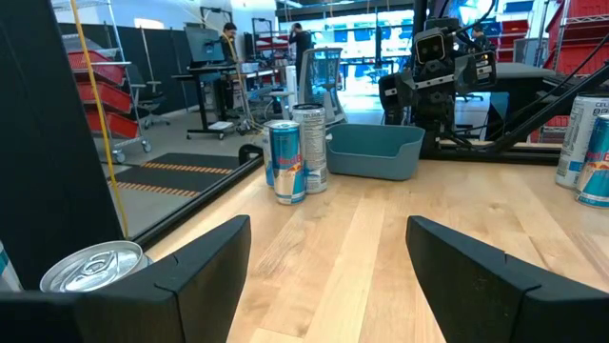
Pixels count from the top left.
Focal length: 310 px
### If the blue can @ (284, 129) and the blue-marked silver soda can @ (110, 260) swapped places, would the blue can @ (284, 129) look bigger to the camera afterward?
yes

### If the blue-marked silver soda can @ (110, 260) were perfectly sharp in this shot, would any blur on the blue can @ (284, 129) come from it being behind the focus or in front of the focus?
behind the focus

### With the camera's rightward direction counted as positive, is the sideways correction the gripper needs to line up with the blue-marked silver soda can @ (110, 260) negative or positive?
negative

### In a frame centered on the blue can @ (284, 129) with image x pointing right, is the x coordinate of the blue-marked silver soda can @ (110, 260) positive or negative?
negative

